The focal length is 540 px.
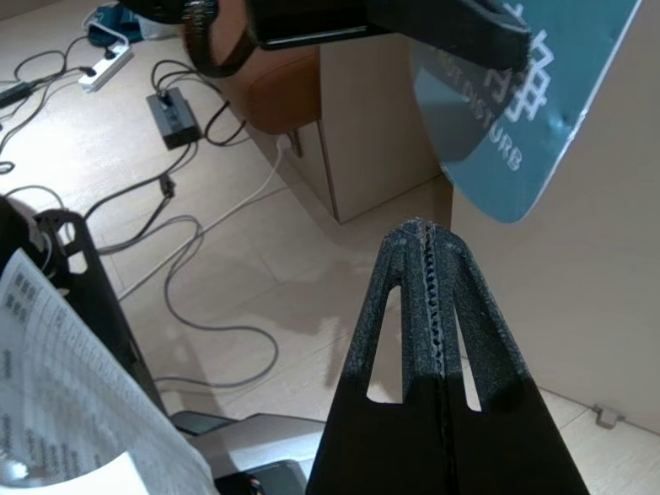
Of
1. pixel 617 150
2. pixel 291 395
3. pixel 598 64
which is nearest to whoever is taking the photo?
pixel 598 64

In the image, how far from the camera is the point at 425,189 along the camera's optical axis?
4.385ft

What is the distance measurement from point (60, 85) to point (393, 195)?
1.21 metres

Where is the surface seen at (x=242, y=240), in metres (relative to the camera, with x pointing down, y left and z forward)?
(-0.015, 0.208, 1.325)

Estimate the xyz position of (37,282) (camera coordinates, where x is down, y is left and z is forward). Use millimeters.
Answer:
(20, 165, 318)

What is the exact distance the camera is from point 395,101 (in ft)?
3.75

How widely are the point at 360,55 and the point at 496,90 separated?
0.93 m

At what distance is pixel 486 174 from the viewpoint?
0.17m

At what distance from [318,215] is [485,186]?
46.16 inches

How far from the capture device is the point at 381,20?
17.4 cm

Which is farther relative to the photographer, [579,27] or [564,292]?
[564,292]

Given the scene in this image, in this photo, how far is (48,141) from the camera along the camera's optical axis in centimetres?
166.9

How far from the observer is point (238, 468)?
0.74m

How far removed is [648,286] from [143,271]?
107.1 centimetres

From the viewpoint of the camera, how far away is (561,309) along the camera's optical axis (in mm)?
768

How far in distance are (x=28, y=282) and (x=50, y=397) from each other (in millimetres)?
65

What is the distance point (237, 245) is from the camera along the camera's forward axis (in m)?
1.32

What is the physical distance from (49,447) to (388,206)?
1109 millimetres

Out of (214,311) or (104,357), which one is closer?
(104,357)

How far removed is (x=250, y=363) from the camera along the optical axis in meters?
1.12

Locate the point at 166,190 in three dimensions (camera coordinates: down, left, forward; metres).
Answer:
(-0.149, 0.426, 1.463)

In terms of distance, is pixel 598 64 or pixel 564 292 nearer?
pixel 598 64

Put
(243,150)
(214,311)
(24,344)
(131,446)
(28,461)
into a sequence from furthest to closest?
1. (243,150)
2. (214,311)
3. (131,446)
4. (24,344)
5. (28,461)
